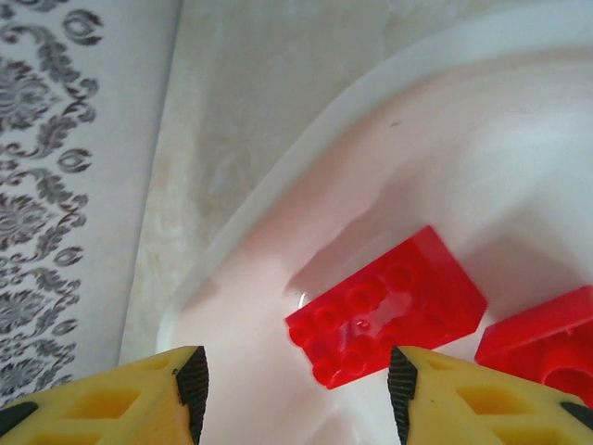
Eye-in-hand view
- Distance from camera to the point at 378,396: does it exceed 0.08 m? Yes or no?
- Yes
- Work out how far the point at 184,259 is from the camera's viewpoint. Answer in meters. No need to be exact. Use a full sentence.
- The camera's distance to the point at 184,259 comes out to 0.21 m.
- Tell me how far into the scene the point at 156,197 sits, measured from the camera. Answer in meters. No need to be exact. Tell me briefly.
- The point at 156,197 is at a depth of 0.21 m.
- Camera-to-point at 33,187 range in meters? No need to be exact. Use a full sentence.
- From where the picture was taken, the point at 33,187 is about 0.17 m away.
